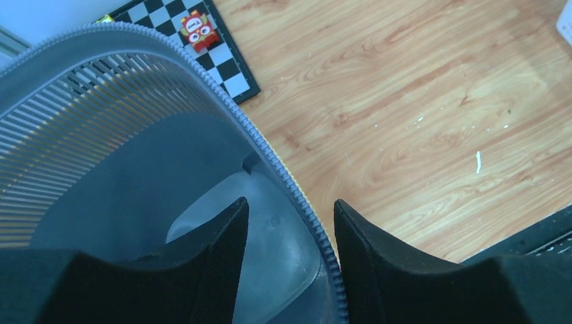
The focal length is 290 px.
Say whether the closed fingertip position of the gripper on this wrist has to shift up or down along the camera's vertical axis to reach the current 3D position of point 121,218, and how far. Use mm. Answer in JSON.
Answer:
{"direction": "down", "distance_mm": 35}

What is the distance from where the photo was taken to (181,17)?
55.2 centimetres

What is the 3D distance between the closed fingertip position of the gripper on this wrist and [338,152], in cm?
33.5

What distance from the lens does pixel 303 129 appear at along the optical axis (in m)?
0.491

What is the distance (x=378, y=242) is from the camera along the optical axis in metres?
0.088

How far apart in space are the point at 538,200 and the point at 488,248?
101 millimetres

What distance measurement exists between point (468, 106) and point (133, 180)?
0.482m

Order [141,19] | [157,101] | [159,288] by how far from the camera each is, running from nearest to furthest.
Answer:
[159,288] → [157,101] → [141,19]

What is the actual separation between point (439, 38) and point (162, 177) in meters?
0.485

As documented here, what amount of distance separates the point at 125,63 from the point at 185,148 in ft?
0.328

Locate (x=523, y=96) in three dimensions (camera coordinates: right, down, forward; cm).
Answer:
(36.2, -10.7, 44.8)

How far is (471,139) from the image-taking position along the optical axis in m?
0.446

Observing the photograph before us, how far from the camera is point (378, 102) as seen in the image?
481 millimetres

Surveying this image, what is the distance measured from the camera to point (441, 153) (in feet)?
1.471

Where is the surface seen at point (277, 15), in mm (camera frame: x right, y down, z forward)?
(-26, -282, 547)

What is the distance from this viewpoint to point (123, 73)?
21.6cm

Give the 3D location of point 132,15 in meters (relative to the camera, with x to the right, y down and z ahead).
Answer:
(-0.314, -0.295, 0.571)

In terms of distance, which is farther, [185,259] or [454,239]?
[454,239]

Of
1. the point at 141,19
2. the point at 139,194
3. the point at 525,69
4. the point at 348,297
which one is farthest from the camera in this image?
the point at 141,19

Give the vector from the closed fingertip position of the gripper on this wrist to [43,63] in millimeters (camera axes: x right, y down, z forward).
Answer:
(-161, -85, 39)

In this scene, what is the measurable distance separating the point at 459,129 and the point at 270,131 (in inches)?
11.92

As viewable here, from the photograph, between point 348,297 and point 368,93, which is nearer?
point 348,297

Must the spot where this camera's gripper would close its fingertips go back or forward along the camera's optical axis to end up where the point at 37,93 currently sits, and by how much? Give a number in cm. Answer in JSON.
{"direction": "forward", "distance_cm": 5.3}

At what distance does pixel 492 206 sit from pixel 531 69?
23.2cm

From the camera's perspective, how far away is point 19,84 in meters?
0.191

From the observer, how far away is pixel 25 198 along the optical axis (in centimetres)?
23.8

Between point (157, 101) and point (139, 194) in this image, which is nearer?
point (157, 101)
